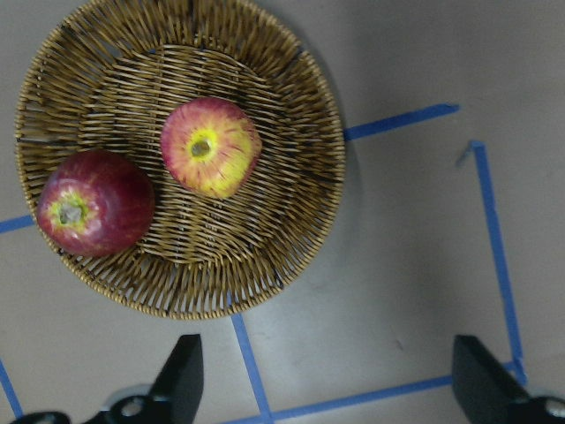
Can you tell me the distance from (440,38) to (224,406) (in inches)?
15.02

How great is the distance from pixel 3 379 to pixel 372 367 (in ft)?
1.174

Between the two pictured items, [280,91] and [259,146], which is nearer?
[259,146]

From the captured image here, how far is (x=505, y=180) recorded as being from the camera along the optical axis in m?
0.347

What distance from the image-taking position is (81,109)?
337mm

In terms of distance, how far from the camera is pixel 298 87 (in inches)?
12.61

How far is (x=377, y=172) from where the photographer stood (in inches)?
13.82

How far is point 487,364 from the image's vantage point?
0.118m

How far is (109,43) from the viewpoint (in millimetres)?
326

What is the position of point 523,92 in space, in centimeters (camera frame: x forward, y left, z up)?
(33.3, -18.9, 9.7)

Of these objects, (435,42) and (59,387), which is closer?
(435,42)

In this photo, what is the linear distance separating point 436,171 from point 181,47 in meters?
0.234

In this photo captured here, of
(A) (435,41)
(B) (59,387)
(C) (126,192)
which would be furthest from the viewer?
(B) (59,387)

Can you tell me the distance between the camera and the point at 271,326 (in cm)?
38.2

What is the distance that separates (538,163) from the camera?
344 mm

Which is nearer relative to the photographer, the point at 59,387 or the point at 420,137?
the point at 420,137

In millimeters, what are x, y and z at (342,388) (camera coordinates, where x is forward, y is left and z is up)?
(390, -50, -167)

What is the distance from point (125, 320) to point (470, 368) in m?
0.339

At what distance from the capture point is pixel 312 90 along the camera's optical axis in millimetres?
314

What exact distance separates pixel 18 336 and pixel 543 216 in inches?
19.33

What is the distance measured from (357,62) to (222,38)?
10.9 cm

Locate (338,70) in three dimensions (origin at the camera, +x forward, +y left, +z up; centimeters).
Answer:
(33.6, -3.9, 11.5)

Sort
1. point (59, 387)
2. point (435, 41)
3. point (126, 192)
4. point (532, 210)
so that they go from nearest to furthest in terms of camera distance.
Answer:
point (126, 192)
point (435, 41)
point (532, 210)
point (59, 387)
